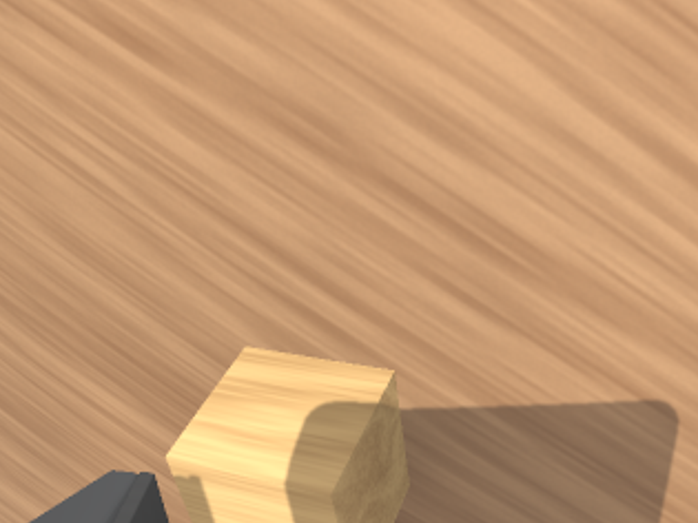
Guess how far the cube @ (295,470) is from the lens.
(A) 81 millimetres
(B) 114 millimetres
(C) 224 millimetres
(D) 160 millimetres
B

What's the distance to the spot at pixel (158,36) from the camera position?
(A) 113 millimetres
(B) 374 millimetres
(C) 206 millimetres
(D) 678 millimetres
A

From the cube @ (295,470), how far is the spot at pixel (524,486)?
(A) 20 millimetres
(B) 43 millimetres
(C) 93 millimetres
B

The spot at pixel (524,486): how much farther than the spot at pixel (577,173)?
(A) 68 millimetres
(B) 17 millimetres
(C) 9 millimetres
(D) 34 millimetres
D

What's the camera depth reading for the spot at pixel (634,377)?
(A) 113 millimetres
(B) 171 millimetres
A

